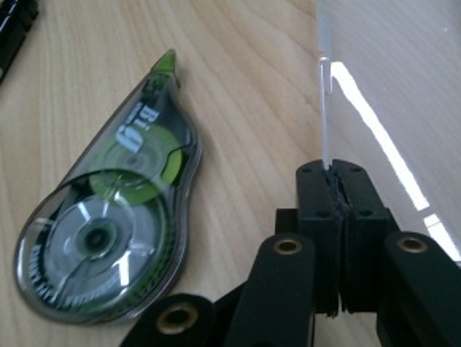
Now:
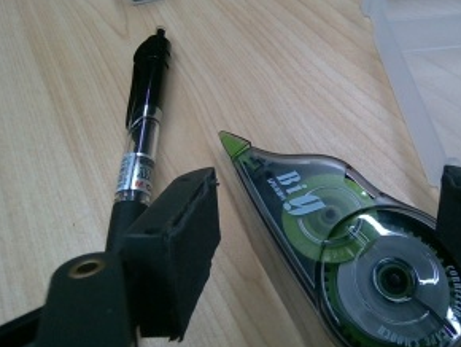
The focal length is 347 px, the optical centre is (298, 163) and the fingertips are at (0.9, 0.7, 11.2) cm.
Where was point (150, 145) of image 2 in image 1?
out of view
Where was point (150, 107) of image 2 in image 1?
out of view
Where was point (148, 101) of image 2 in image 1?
out of view
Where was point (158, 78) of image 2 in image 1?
[5, 34]
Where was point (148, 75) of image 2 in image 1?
out of view
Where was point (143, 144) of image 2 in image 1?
out of view
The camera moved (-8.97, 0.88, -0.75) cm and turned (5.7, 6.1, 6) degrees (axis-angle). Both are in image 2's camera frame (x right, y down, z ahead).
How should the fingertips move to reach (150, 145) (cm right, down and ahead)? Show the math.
Same point in image 1: out of view, so can't triangulate
Depth: about 13.4 cm
Right of the camera = (x - centre x) * depth / focal length = (150 - 298) * 13.4 / 347 = -5.7 cm
Down from the camera = (y - centre y) * depth / focal length = (145 - 163) * 13.4 / 347 = -0.7 cm
From the fingertips = (right, down, depth) - fingertips = (-5.7, -0.7, 13.4) - (0.9, 0.7, 11.2) = (-6.6, -1.4, 2.2) cm
Between the fingers? no
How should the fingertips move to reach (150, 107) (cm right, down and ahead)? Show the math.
Same point in image 1: out of view, so can't triangulate
Depth: about 14.1 cm
Right of the camera = (x - centre x) * depth / focal length = (150 - 298) * 14.1 / 347 = -6.0 cm
Down from the camera = (y - centre y) * depth / focal length = (107 - 163) * 14.1 / 347 = -2.3 cm
From the fingertips = (right, down, depth) - fingertips = (-6.0, -2.3, 14.1) - (0.9, 0.7, 11.2) = (-6.9, -3.0, 2.9) cm
Between the fingers? no
